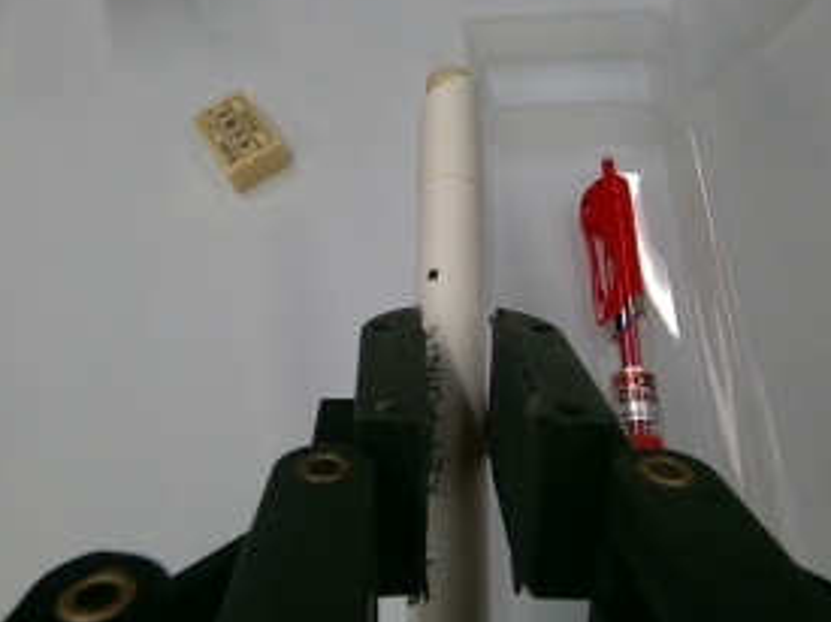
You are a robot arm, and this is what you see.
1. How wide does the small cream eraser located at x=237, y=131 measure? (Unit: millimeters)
around 22 mm
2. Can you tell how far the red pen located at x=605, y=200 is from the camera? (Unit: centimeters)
around 20.8 cm
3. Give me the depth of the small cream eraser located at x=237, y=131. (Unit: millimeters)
around 233 mm
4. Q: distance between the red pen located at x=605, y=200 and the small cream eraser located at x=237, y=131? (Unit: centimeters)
around 12.9 cm
